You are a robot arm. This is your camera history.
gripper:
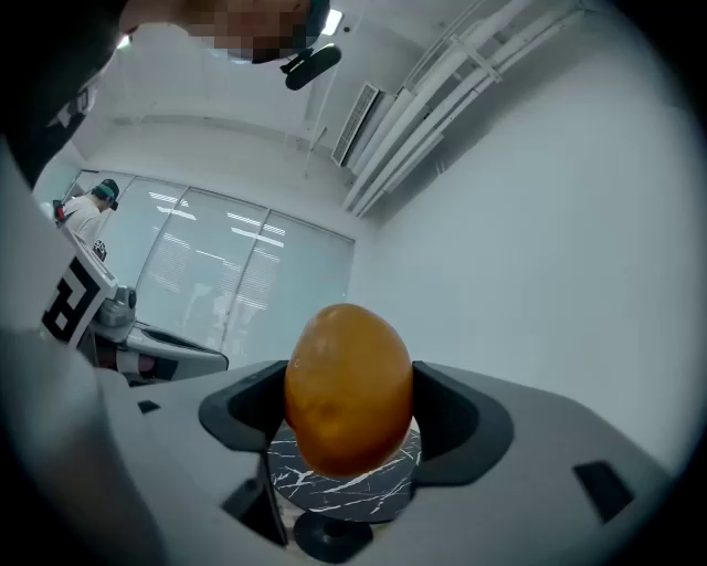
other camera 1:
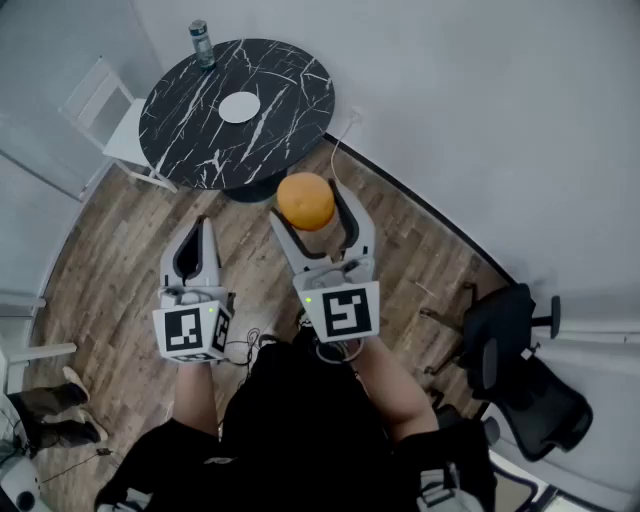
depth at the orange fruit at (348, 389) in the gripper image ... 70 millimetres
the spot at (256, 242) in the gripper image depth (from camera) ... 1587 millimetres
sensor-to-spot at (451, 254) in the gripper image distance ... 1018 millimetres
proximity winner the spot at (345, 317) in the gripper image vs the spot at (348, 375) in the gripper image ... the spot at (348, 375) in the gripper image
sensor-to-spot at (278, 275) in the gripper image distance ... 1610 millimetres
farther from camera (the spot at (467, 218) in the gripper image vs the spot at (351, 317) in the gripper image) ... the spot at (467, 218) in the gripper image
